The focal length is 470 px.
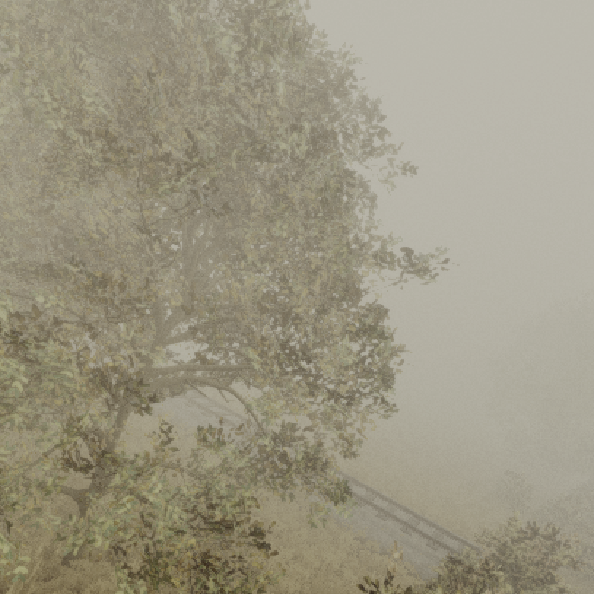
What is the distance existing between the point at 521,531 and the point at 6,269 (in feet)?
47.3

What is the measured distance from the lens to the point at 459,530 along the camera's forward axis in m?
19.5

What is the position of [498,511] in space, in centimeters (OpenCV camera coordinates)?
(1154, 1229, 2575)

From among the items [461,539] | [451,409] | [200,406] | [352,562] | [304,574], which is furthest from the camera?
[451,409]

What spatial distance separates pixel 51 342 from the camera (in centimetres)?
729

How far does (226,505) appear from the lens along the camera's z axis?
7547mm

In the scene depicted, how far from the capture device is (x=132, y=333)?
9336 mm

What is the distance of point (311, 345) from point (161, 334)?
3.37 metres

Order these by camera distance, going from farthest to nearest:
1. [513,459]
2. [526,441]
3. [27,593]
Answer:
1. [513,459]
2. [526,441]
3. [27,593]

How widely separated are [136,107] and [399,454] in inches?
1075

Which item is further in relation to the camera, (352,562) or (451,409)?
(451,409)

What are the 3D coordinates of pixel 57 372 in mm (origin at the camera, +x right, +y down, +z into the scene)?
(-3917, 1270, 7830)

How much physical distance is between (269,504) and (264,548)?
916 centimetres

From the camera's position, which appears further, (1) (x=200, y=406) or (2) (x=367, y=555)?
(1) (x=200, y=406)

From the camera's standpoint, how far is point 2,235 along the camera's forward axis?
964 centimetres

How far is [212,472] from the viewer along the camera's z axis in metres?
9.30

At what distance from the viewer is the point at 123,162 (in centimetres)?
623

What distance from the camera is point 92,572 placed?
932 centimetres

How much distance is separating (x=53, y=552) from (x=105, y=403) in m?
4.98

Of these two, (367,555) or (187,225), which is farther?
(367,555)

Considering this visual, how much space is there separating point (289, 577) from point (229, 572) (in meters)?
4.76

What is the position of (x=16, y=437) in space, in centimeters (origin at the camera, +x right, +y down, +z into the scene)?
(-786, 399, 1340)

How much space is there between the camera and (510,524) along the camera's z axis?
1297 cm
